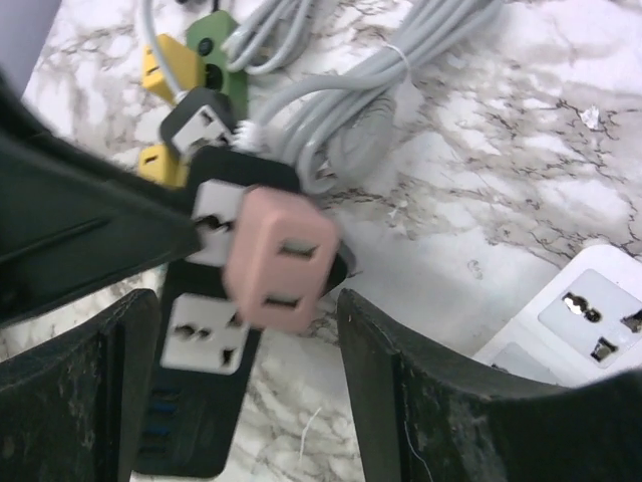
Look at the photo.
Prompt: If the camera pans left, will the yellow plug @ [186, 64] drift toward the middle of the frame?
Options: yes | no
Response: yes

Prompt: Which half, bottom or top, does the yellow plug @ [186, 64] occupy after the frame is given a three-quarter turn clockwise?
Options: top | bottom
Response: bottom

